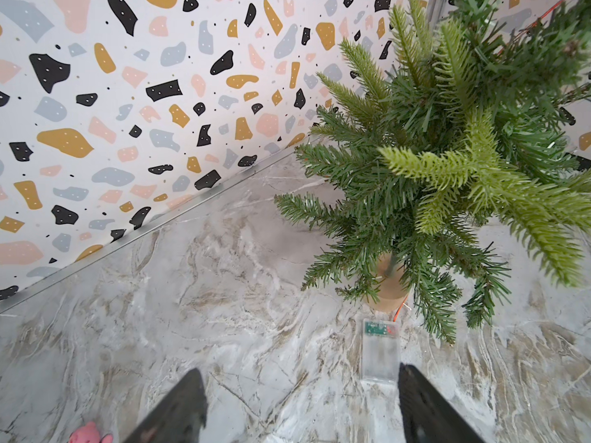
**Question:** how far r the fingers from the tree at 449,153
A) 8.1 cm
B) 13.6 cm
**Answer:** B

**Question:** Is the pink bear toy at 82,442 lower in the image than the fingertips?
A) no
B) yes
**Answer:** B

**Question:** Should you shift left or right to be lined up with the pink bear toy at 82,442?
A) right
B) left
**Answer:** B

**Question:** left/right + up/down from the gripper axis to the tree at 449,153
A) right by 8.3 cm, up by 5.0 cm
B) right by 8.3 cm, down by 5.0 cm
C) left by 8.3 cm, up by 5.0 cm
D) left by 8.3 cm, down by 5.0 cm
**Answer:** A

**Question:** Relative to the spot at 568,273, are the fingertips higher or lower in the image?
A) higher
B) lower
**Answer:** B

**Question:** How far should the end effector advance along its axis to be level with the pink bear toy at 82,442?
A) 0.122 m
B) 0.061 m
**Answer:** A

